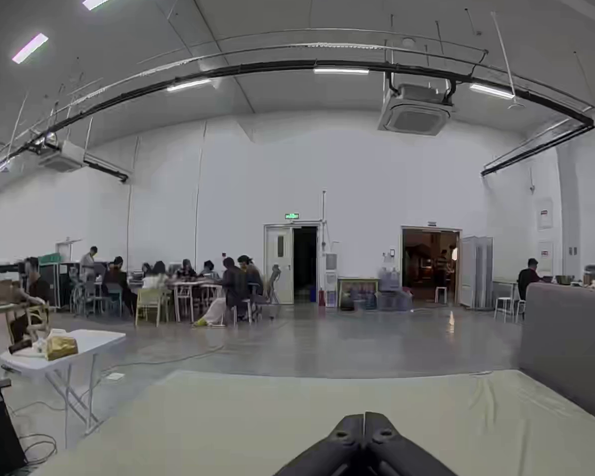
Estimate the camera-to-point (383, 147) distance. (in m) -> About 7.20 meters.
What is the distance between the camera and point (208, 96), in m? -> About 6.81 meters.
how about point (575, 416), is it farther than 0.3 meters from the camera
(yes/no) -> Yes.
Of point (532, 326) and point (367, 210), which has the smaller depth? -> Point (532, 326).
